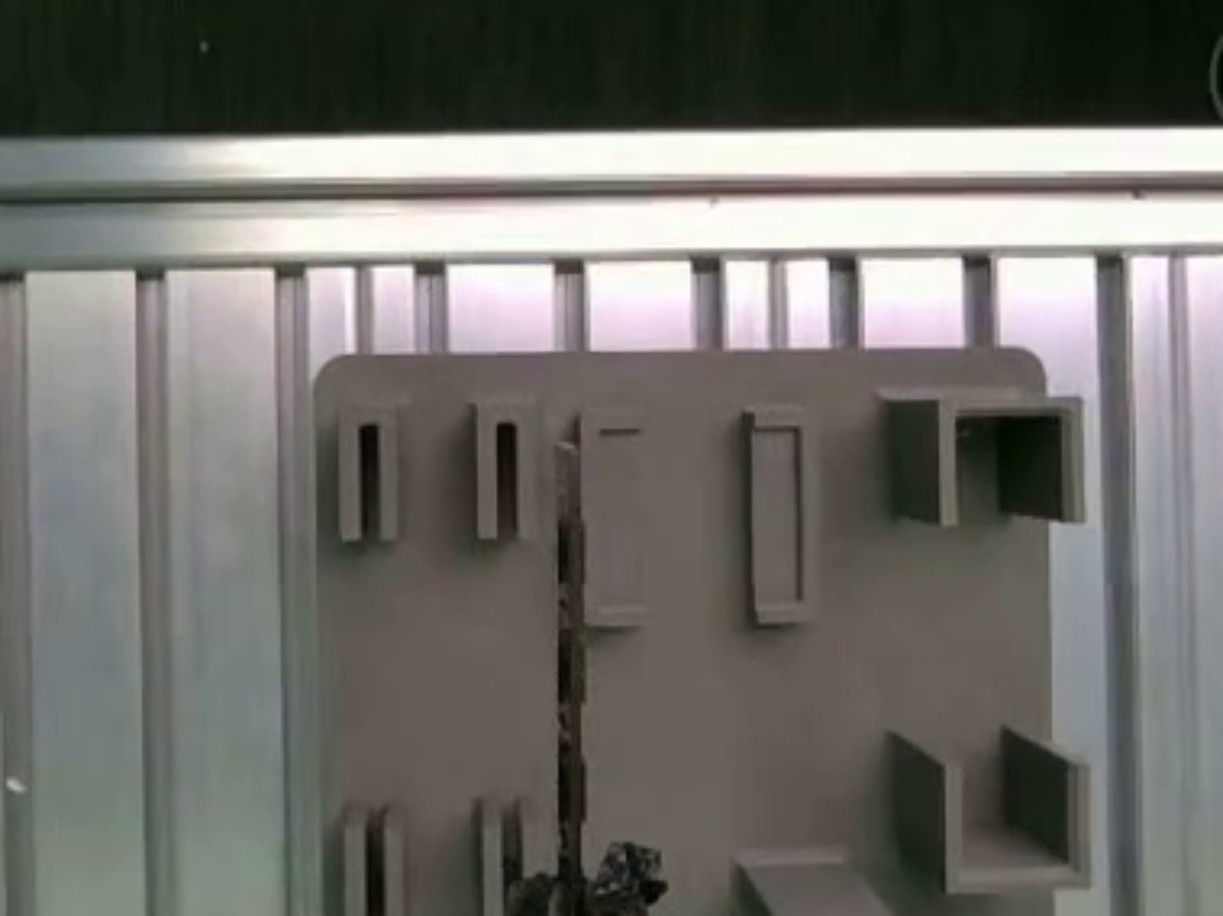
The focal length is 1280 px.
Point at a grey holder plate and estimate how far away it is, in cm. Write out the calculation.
Pixel: (814, 524)
Opposite edges: (328, 703), (1048, 692)
Size in the image = √((1048 − 328)² + (703 − 692)²) = 720 px
True size ≈ 20.4 cm
Distance = focal length × true size / size in the image = 1280 × 20.4 / 720 = 36.3 cm
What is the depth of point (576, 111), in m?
1.18
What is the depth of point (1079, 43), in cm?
120.6
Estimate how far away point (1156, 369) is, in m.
0.37
